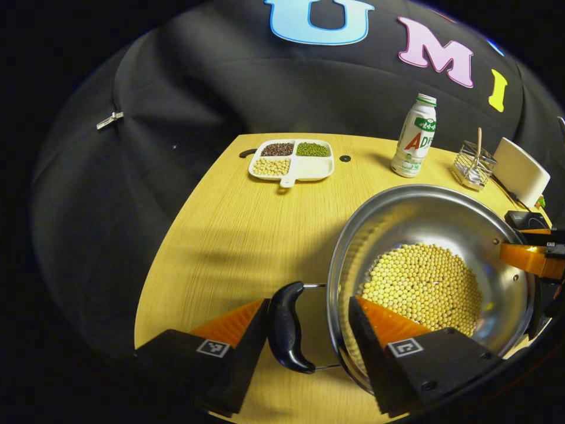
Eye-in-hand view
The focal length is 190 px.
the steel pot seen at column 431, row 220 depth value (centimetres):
18.9
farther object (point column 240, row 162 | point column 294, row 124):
point column 294, row 124
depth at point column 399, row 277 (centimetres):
17.4
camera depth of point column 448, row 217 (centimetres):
17.9
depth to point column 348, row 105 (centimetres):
46.1
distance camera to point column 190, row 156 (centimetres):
59.8
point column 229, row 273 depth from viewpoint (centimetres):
20.7
